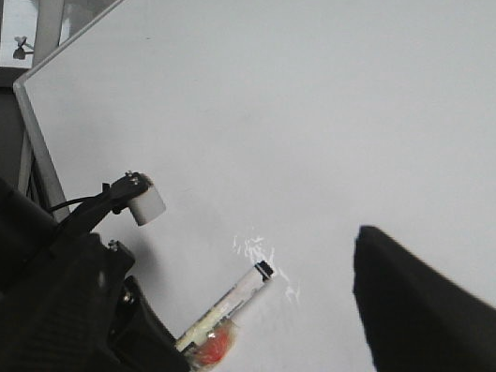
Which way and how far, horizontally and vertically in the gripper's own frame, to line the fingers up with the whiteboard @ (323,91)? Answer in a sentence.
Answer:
Move 9.6 cm right and 4.9 cm down.
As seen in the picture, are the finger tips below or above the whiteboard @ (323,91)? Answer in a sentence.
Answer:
In the picture, the finger tips are below the whiteboard @ (323,91).
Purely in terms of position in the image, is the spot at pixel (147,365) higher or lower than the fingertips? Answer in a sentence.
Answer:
In the image, the spot at pixel (147,365) appears lower than the fingertips.
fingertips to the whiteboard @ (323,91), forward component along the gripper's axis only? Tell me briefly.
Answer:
35.2 cm forward.
